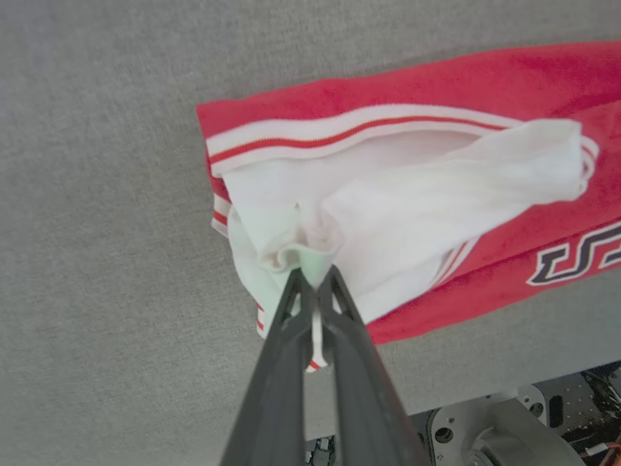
<question>10 centimetres: is the surface at x=33, y=340 farther than that from the camera? Reply YES or NO.</question>
<answer>YES</answer>
<question>Range to the white sleeve at x=423, y=188, in centimetres? Roughly is fine. Just the number.</question>
<answer>14</answer>
<question>Please determine how far apart the surface at x=585, y=404 and the white sleeve at x=423, y=188 are. (Unit: centimetres) Roughly is fine. Just the number.</question>
<answer>64</answer>
<question>Depth order question: does the surface at x=587, y=383 come after the surface at x=63, y=334 going away from the camera? Reply YES or NO.</question>
<answer>YES</answer>
<question>Checking: how far is the surface at x=14, y=299 from my camera right now, in centimetres? Roughly is fine. Just the number.</question>
<answer>19</answer>
<question>Between the surface at x=585, y=404 and the surface at x=119, y=281, which is nearer the lens?</question>
<answer>surface at x=119, y=281</answer>
<question>How far does the surface at x=532, y=82 lie from the point of view of this shot, in centimetres? Roughly is fine. Just the number.</question>
<answer>15</answer>
<question>what is distance between the surface at x=587, y=383 and the surface at x=14, y=299
(Unit: centimetres) Roughly is fine. Just the number.</question>
<answer>75</answer>
